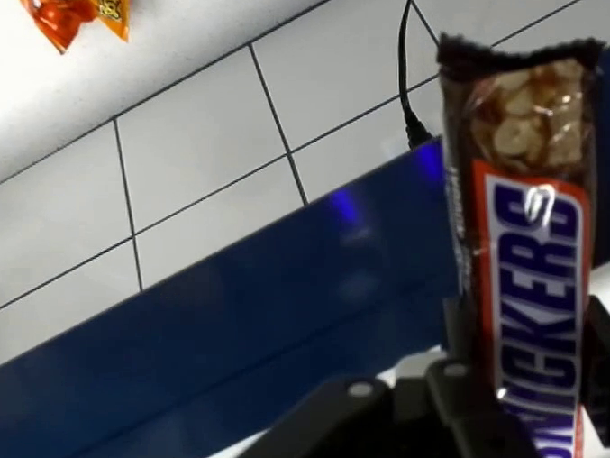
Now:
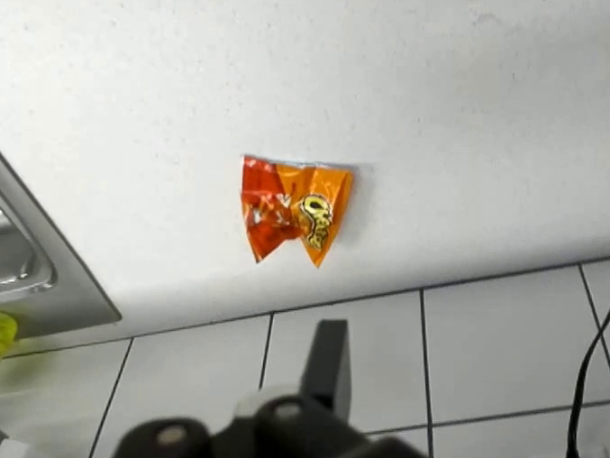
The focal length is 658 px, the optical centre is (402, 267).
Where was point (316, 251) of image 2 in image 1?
[117, 23]
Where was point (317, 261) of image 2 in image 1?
[123, 33]
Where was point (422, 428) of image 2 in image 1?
[282, 158]
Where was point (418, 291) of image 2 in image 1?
[247, 46]
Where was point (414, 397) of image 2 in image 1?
[269, 137]
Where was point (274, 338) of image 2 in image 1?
[124, 142]
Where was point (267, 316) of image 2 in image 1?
[110, 123]
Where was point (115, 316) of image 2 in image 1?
out of view
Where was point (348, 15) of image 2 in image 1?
out of view
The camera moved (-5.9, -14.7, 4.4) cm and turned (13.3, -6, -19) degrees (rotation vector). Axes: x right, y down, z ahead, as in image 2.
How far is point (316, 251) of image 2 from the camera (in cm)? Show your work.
Same point in image 1: (117, 23)
Lens distortion: small
Without the rotation = (117, 23) rotated by (-13.3, 6, 19) degrees = (271, 129)
Shift in y = 129 - 251 = -122 px
Pixels from centre = 129 - 267 = -138 px
Depth = (focal length × move down - pixels from centre × move ahead) / shift = (658 × (-14.7) - (-138) × 4.4) / (-122) = (-9672.6 - (-607.2)) / (-122) = -9065.4 / (-122) = 74.3 cm
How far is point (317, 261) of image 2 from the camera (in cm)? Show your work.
Same point in image 1: (123, 33)
Lens distortion: small
Without the rotation = (123, 33) rotated by (-13.3, 6, 19) degrees = (273, 138)
Shift in y = 138 - 261 = -123 px
Pixels from centre = 138 - 267 = -129 px
Depth = (focal length × move down - pixels from centre × move ahead) / shift = (658 × (-14.7) - (-129) × 4.4) / (-123) = (-9672.6 - (-567.6)) / (-123) = -9105 / (-123) = 74.0 cm
